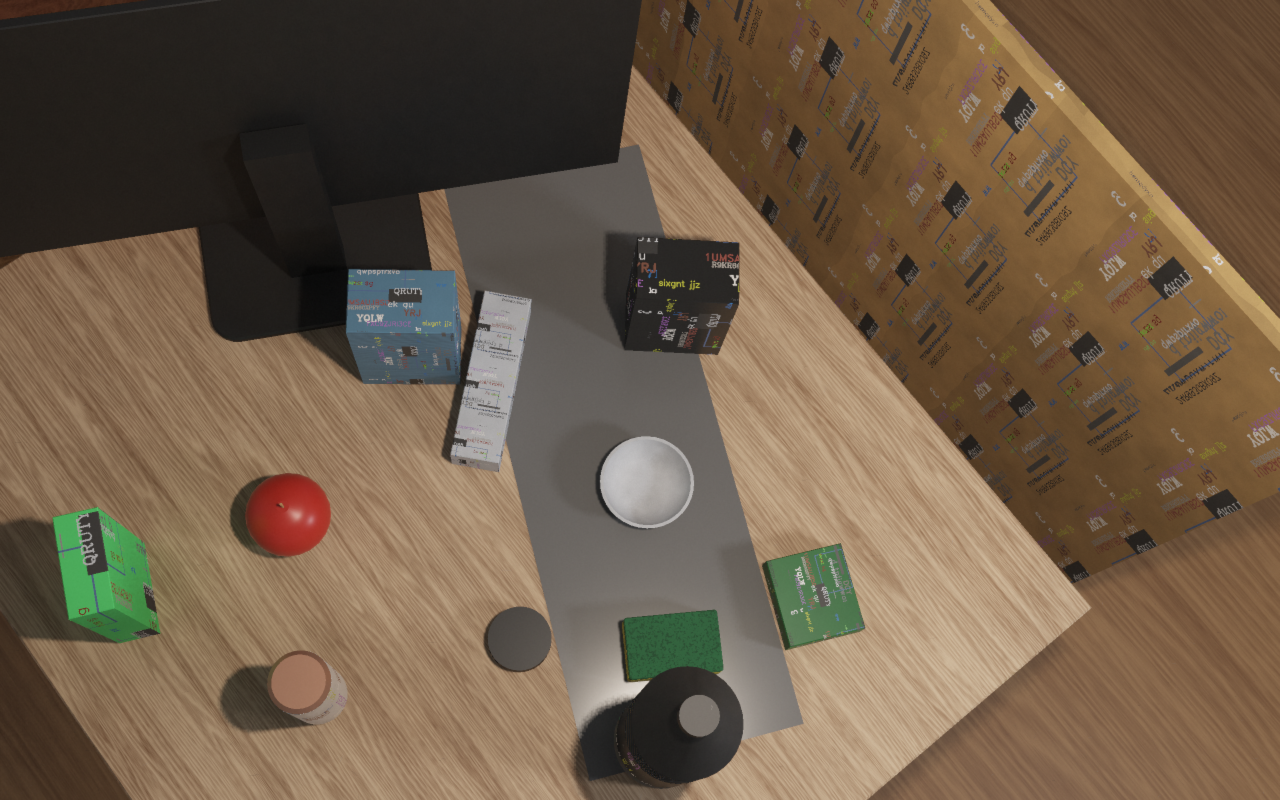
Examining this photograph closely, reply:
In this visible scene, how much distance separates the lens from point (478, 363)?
1.440 metres

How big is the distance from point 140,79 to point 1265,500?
1.814 m

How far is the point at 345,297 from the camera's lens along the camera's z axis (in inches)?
58.21

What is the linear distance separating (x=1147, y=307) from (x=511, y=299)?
0.593 meters

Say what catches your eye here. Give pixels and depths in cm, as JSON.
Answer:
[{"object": "bottle", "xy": [679, 728], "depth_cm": 111.0}, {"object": "bowl", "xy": [647, 482], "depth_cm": 145.6}]

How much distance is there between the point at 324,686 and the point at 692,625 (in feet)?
1.134

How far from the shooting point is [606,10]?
116.0cm

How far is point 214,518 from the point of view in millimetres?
1418

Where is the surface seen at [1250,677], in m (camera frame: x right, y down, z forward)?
(0.902, 0.410, 2.209)

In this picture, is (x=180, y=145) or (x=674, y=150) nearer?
(x=180, y=145)

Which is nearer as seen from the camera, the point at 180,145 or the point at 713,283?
the point at 180,145

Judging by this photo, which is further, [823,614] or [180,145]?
[823,614]

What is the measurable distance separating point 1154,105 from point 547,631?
1.581 m

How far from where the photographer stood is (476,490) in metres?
1.445

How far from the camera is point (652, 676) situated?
138.0 centimetres

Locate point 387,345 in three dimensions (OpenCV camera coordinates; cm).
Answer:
(-22.8, -4.9, 135.0)

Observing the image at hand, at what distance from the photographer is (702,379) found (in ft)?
4.900

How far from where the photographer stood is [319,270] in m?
1.475
